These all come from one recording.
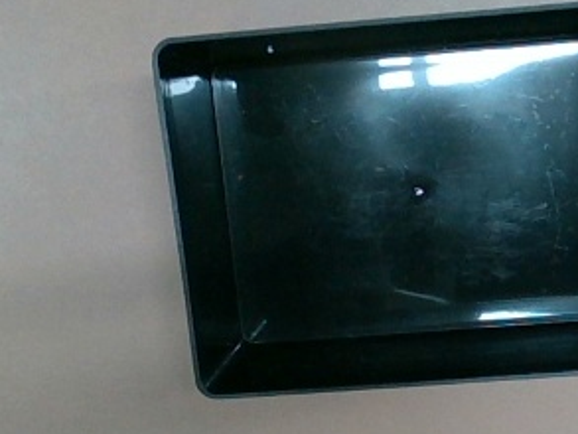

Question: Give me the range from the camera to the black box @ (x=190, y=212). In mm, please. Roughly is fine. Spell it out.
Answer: Five hundred forty-six millimetres

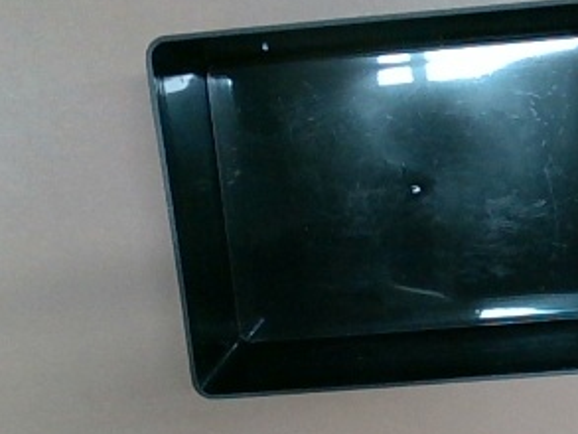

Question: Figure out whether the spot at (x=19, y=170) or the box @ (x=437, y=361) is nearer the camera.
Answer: The box @ (x=437, y=361)

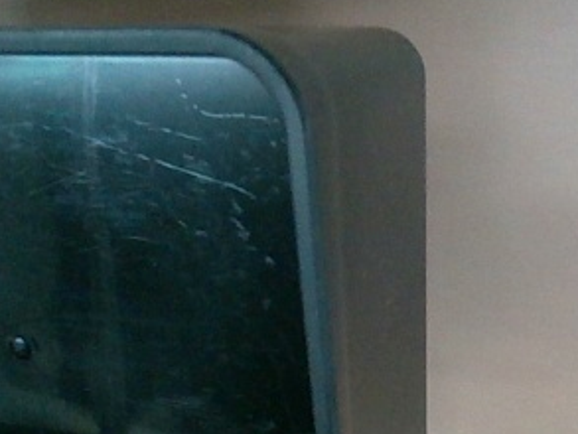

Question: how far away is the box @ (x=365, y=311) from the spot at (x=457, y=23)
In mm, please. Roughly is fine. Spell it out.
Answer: One hundred ninety-seven millimetres

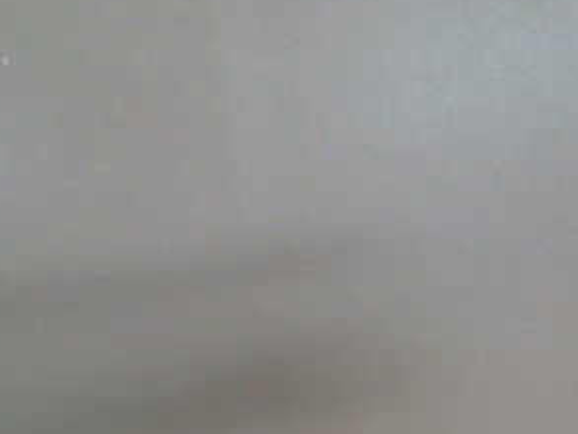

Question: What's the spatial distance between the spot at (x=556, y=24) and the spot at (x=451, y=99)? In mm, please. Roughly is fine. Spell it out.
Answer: Ninety-five millimetres

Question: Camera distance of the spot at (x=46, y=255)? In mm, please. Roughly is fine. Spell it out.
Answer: Six hundred nine millimetres

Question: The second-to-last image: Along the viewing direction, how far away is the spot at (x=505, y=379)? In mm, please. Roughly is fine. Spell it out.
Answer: Three hundred ninety-five millimetres

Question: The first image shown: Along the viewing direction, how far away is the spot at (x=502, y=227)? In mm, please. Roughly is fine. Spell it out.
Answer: Five hundred eighty-seven millimetres

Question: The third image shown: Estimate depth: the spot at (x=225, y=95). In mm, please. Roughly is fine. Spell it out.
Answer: Two hundred fifty-one millimetres

